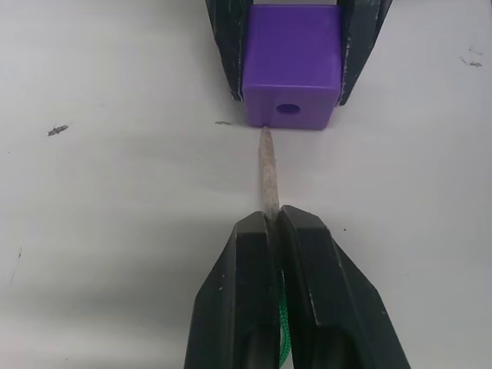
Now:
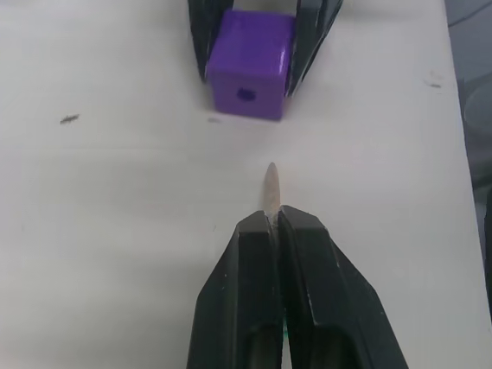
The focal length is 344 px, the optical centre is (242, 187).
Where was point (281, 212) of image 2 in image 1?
on the gripper
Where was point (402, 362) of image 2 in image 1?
on the gripper
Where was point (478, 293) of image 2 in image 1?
out of view
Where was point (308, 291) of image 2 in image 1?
on the gripper
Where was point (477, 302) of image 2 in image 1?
out of view
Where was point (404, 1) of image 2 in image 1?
out of view
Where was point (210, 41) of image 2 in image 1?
moved
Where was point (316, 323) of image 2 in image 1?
on the gripper
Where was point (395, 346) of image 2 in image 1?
on the gripper
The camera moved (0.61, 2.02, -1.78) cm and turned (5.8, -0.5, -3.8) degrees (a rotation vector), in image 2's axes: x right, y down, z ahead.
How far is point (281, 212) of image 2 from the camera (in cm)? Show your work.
Same point in image 1: it moves with the camera, so can't triangulate
Depth by eye ≈ 9.6 cm
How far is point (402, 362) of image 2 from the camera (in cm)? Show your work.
Same point in image 1: it moves with the camera, so can't triangulate
Depth by eye ≈ 5.5 cm
